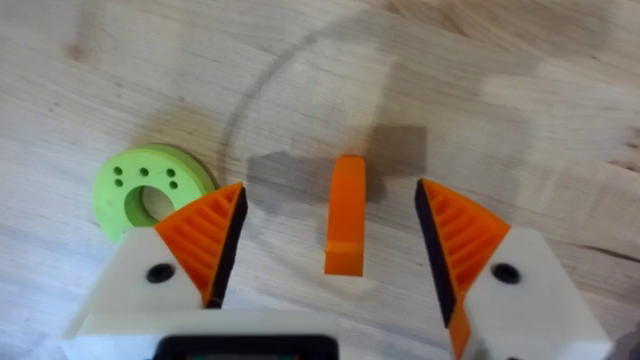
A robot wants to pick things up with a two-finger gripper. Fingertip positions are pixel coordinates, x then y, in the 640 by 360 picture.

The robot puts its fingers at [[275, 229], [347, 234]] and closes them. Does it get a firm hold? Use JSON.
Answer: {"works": false, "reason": "finger_hits_object"}

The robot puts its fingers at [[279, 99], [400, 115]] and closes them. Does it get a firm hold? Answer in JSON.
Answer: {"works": false, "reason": "misses"}

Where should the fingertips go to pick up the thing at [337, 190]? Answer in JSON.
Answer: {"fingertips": [[309, 214], [383, 218]]}

